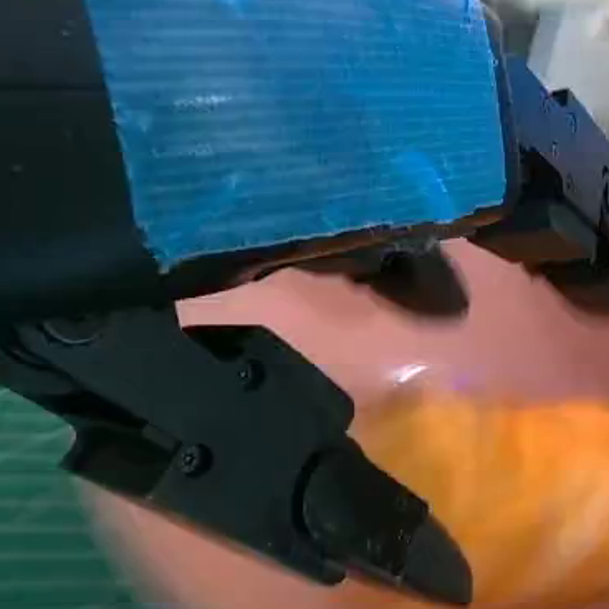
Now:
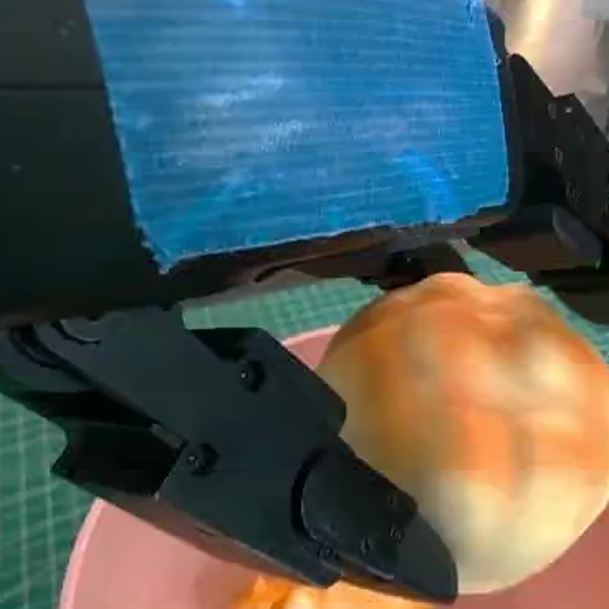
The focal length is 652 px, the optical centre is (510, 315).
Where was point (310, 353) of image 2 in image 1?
hidden
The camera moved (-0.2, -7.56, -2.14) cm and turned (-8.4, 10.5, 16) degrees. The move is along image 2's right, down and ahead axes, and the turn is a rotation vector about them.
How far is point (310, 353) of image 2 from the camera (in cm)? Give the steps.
In image 1: hidden, so can't triangulate
Depth by eye: about 26.2 cm
